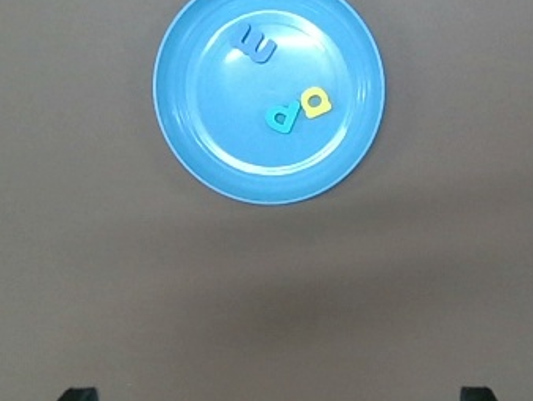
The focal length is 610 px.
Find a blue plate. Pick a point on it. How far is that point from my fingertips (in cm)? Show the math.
Where the fingertips would meet: at (281, 400), depth ≈ 16.4 cm
Blue plate: at (268, 68), depth ≈ 54.0 cm
Forward = object depth − fingertip depth = 54.0 − 16.4 = 37.6 cm
Right of the fingertips ≈ -3.5 cm
Down from the fingertips ≈ -15.1 cm
Distance = √(forward² + right² + down²) = √(37.6² + (-3.5)² + (-15.1)²) = 40.7 cm
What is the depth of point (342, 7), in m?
0.51
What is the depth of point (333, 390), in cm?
58.6
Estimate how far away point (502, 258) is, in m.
0.57
